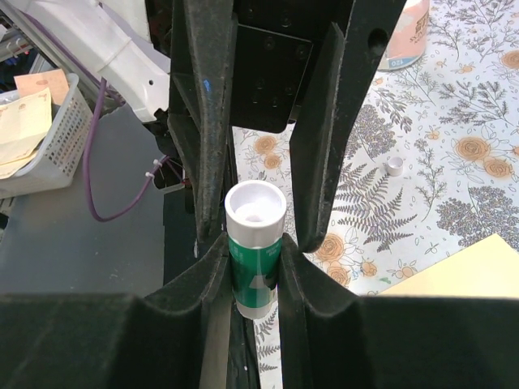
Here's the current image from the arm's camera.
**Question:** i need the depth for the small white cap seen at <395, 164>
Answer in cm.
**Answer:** The small white cap seen at <395, 164> sits about 43.8 centimeters away.

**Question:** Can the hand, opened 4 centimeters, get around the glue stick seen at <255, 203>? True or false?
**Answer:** True

